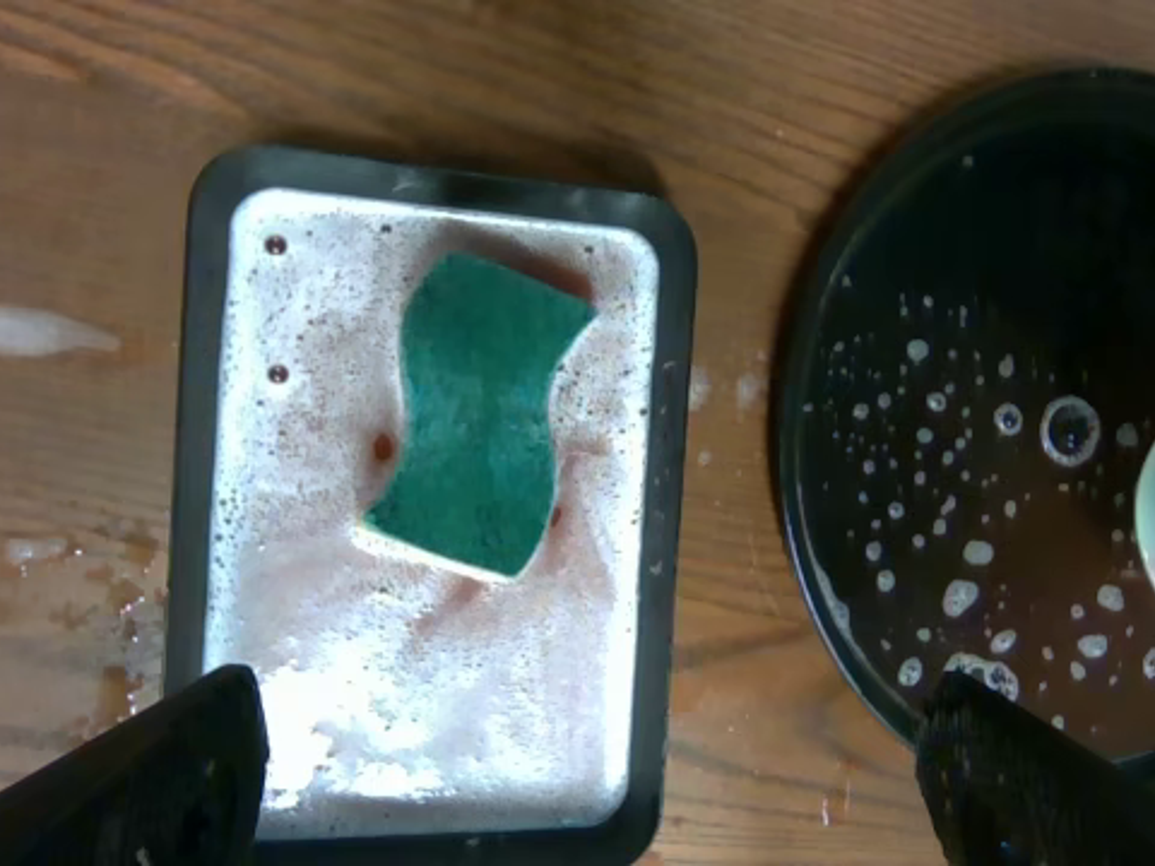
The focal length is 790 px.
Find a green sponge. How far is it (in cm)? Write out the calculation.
Location: (480, 414)
Opposite edges: (445, 557), (508, 268)
Apparent size = √((508 - 445)² + (557 - 268)²) = 296 px
True size ≈ 11.4 cm
Distance = focal length · true size / apparent size = 790 · 11.4 / 296 = 30.4 cm
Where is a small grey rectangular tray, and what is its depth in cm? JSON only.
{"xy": [674, 482], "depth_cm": 33.7}
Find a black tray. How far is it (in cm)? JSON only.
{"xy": [1021, 287], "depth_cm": 38.1}
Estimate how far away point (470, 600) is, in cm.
32.1
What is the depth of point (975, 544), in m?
0.38
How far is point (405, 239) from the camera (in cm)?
31.5
